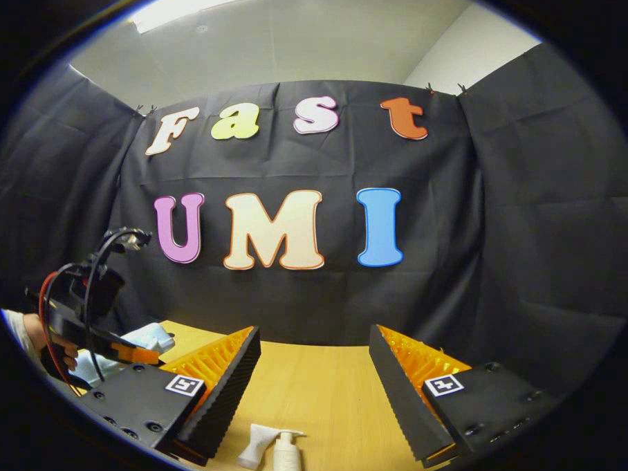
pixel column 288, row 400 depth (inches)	16.8
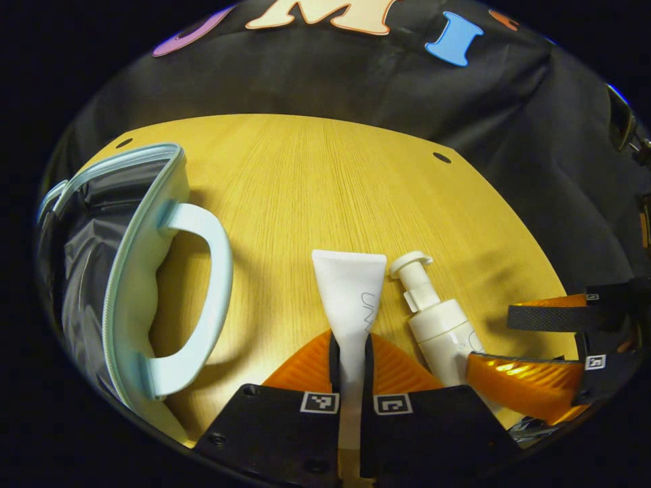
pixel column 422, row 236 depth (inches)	9.1
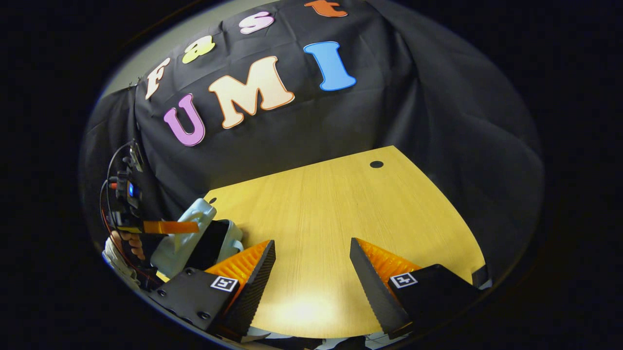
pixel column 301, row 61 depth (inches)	20.4
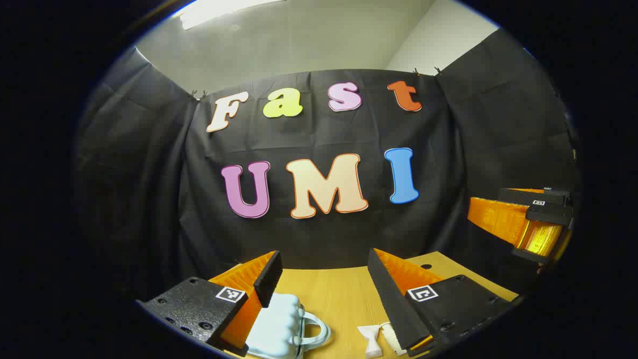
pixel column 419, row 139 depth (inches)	30.2
